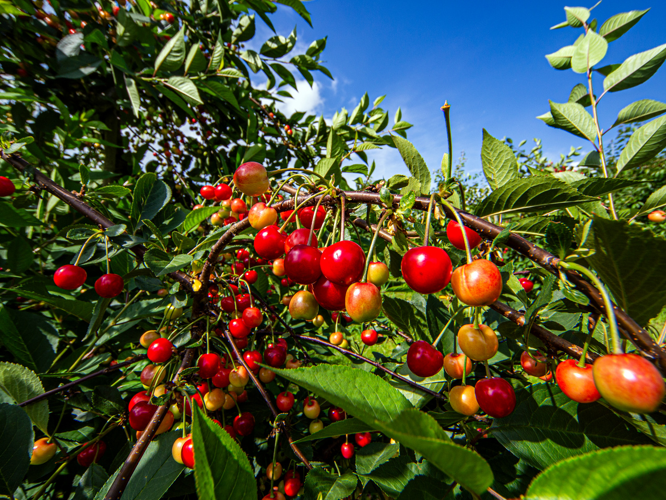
Q1. Give me the depth of the red cherry seen at (342, 262). Use metres.
A1. 0.140 m

Q2. Could you figure out which of the green leaf seen at (558, 426) and the cherry seen at (629, 382) is farther away?
A2. The green leaf

Q3. I need the width of the cherry seen at (629, 382). Use metres.
A3. 0.022 m

Q4. I need the width of the red cherry seen at (342, 262). Use metres.
A4. 0.019 m

